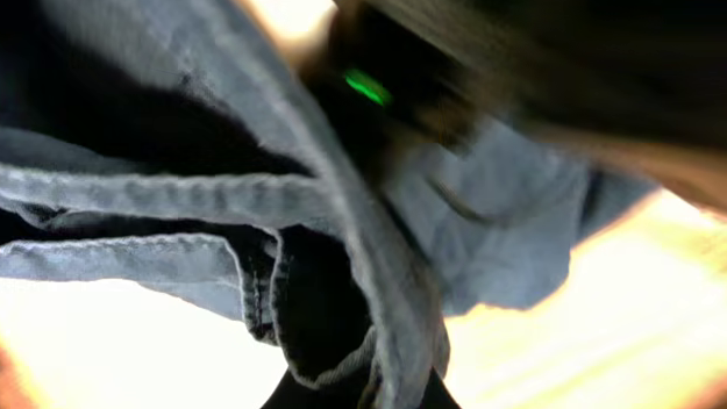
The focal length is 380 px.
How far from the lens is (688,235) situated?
272 millimetres

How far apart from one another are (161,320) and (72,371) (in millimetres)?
86

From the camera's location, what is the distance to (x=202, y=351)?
11.35 inches

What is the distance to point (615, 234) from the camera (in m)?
0.274

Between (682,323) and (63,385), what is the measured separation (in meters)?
0.484

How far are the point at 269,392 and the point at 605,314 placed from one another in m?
0.267

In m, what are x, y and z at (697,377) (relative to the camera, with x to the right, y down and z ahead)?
(0.264, 0.137, 0.295)

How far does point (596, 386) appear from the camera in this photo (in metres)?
0.296

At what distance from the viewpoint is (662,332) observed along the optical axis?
0.946 feet

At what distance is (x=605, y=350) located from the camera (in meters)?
0.291

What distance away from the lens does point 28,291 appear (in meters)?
0.279

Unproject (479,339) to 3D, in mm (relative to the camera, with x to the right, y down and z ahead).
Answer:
(89, 104, 287)

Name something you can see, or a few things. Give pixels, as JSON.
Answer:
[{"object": "green light", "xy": [364, 85]}]

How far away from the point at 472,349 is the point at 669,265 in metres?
0.159

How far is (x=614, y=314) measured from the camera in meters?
0.285
